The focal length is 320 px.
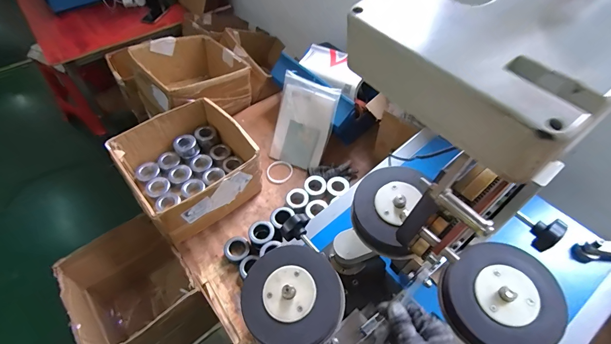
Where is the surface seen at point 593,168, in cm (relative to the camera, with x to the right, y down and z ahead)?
(63.8, -0.7, 70.3)

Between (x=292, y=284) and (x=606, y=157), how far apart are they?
73.3 centimetres

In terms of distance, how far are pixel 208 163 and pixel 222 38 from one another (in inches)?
24.67

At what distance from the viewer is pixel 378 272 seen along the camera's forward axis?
583 mm

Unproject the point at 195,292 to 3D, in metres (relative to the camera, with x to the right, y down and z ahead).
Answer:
(-0.278, 0.304, 0.803)

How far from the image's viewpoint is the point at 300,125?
1.023 metres

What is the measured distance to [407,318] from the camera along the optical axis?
0.377 metres

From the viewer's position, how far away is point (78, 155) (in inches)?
77.27

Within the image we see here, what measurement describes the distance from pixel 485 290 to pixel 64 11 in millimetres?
1937

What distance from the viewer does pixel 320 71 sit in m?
1.088

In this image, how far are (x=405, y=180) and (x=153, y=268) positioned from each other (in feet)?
3.180

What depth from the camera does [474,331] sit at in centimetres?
37.5

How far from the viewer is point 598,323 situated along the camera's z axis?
546mm

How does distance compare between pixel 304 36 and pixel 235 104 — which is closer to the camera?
pixel 235 104

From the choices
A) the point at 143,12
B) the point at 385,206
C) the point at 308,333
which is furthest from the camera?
the point at 143,12

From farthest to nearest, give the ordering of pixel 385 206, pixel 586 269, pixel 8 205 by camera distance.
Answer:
pixel 8 205 > pixel 586 269 > pixel 385 206

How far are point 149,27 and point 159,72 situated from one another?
46.8 centimetres

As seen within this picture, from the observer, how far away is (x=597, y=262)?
59.9cm

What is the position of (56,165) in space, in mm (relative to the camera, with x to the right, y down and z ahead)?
(-1509, -40, 1918)

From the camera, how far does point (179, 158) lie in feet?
3.355

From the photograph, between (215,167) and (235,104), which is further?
(235,104)

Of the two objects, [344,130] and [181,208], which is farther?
[344,130]

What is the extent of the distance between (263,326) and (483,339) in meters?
0.265
